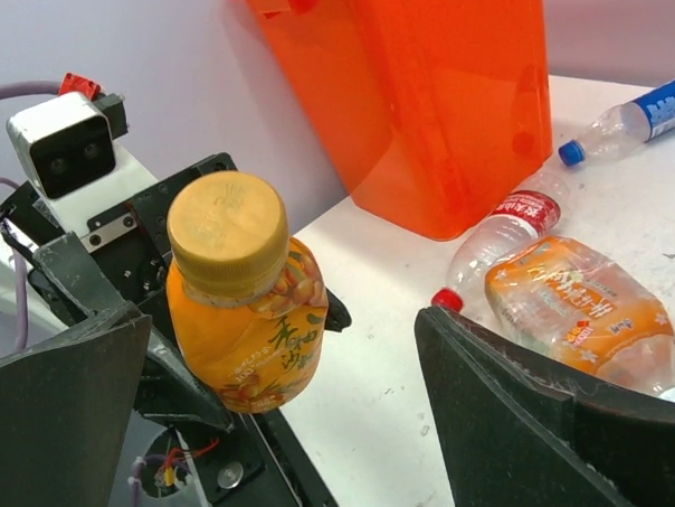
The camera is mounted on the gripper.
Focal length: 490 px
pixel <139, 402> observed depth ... 23.8 centimeters.
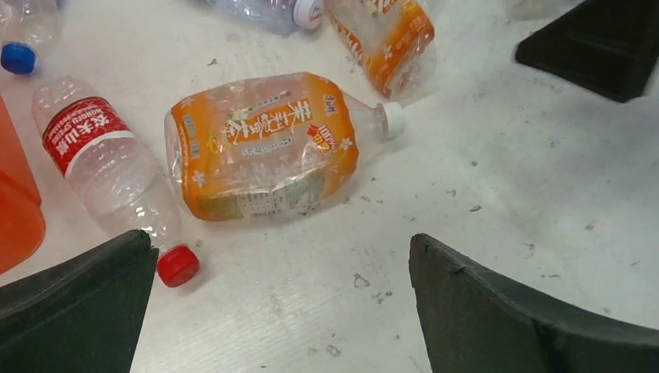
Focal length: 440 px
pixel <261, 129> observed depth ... 34.7 centimeters.
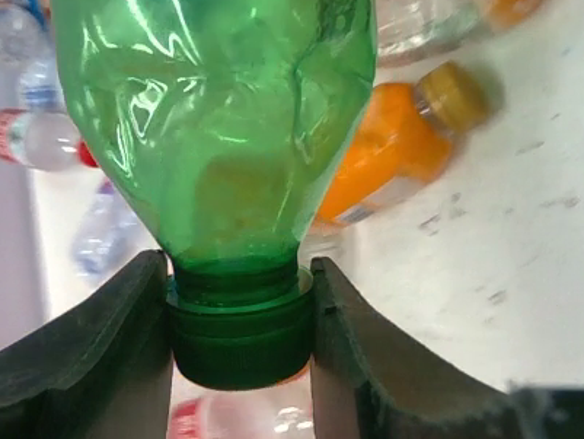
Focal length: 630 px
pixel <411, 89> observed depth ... 36.2 centimeters.
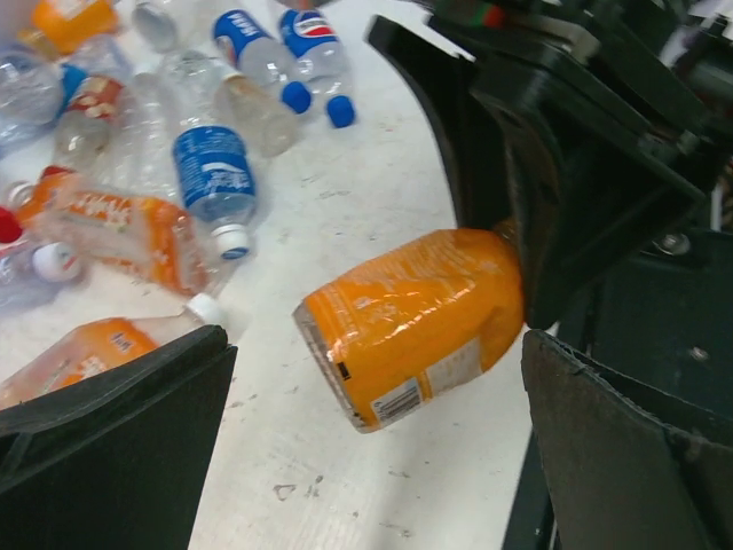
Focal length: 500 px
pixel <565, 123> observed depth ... 13.7 centimeters.
